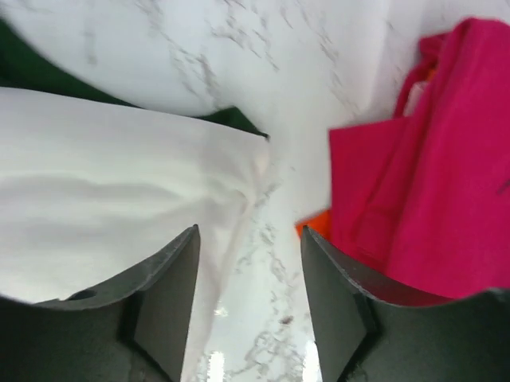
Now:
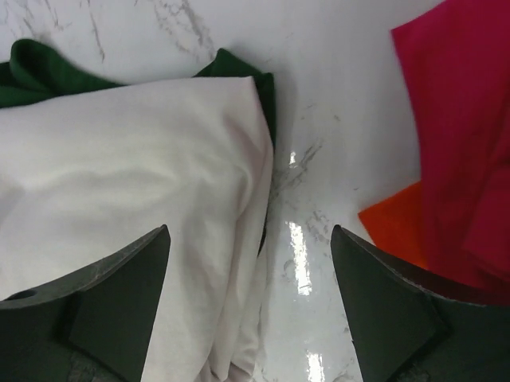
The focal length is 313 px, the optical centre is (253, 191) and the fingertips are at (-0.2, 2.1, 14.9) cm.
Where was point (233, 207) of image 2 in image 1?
[234, 220]
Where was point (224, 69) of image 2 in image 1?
[238, 123]
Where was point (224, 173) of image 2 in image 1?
[231, 195]
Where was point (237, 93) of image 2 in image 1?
[256, 145]
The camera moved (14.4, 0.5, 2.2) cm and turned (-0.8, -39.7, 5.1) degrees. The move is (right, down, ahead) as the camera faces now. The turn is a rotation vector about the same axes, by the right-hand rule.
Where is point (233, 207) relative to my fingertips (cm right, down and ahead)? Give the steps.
Match in image 1: (234, 220)
Lens distortion: small
Corrected for the turn = (234, 220) rotated by (0.8, 39.7, -5.1) degrees = (485, 212)
Shift in x = 485 − 233 = 252 px
Pixels from centre = 485 − 253 = 232 px
Depth = (focal length × move right − pixels from centre × move ahead) ÷ shift = (313 × 14.4 − 232 × 2.2) ÷ 252 = (4507.2 − 510.4) ÷ 252 = 3996.8 ÷ 252 = 15.9 cm
Right of the camera = (x − centre x) × depth ÷ focal length = (233 − 253) × 15.9 ÷ 313 = -1.0 cm
Down from the camera = (y − centre y) × depth ÷ focal length = (207 − 191) × 15.9 ÷ 313 = 0.8 cm
From the fingertips = (right, down, depth) − fingertips = (-1.0, 0.8, 15.9) − (-0.2, 2.1, 14.9) = (-0.8, -1.3, 1.0) cm
Between the fingers? no
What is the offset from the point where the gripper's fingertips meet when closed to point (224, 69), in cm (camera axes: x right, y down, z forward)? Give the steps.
Match in image 1: (238, 123)
Lens distortion: small
Corrected for the turn = (238, 123) rotated by (0.8, 39.7, -5.1) degrees = (480, 92)
Shift in x = 480 − 224 = 256 px
Pixels from centre = 480 − 253 = 227 px
Depth = (focal length × move right − pixels from centre × move ahead) ÷ shift = (313 × 14.4 − 227 × 2.2) ÷ 256 = (4507.2 − 499.4) ÷ 256 = 4007.8 ÷ 256 = 15.7 cm
Right of the camera = (x − centre x) × depth ÷ focal length = (224 − 253) × 15.7 ÷ 313 = -1.5 cm
Down from the camera = (y − centre y) × depth ÷ focal length = (69 − 191) × 15.7 ÷ 313 = -6.1 cm
From the fingertips = (right, down, depth) − fingertips = (-1.5, -6.1, 15.7) − (-0.2, 2.1, 14.9) = (-1.3, -8.2, 0.8) cm
Between the fingers? no
